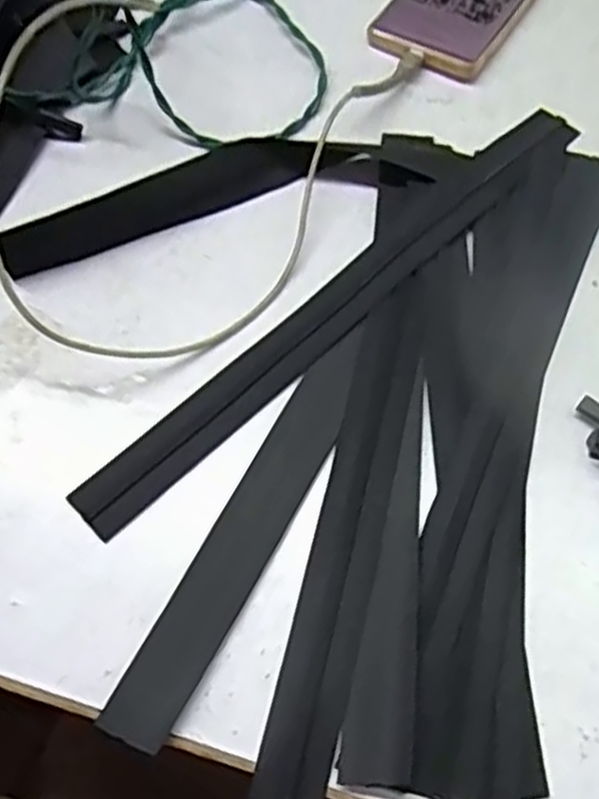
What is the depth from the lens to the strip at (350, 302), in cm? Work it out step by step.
Edges: (86, 523), (553, 115)
True span across the view ≈ 33.0 cm
Apparent span = sqrt((553 - 86)^2 + (523 - 115)^2) = 620 px
Focal length ≈ 760 px
Distance from the camera = focal length * true span / apparent span = 760 * 33.0 / 620 = 40.5 cm
